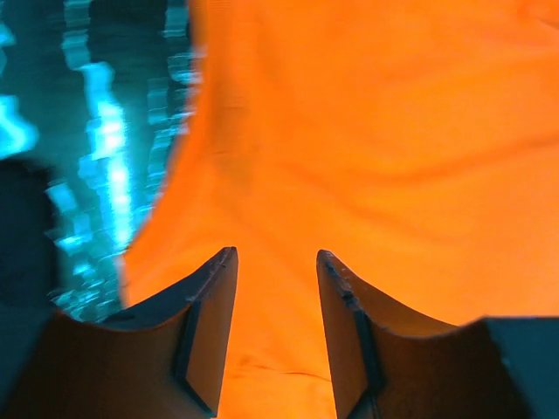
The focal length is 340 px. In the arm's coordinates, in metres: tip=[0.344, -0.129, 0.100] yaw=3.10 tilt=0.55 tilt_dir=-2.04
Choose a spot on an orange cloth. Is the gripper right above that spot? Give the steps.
Orange cloth: at (381, 133)
Spot straight below the gripper: (245, 195)
Gap right in the image ≈ 0.095 m
Gap up in the image ≈ 0.039 m
Image right, in the arm's axes = (cos(yaw), sin(yaw)) = (cos(3.10), sin(3.10)) = (-0.999, 0.042)
Image up, in the arm's axes = (-sin(yaw), cos(yaw)) = (-0.042, -0.999)
Move = gap right × image right + gap up × image up = 0.095 × (-0.999, 0.042) + 0.039 × (-0.042, -0.999) = (-0.097, -0.035) m
New position = tip + move = (0.344, -0.129) + (-0.097, -0.035) = (0.247, -0.164) m
Length of the move = √((-0.097)² + (-0.035)²) = 0.103 m
Lined up (within 0.02 m)? 0.103 ≥ 0.02, so no
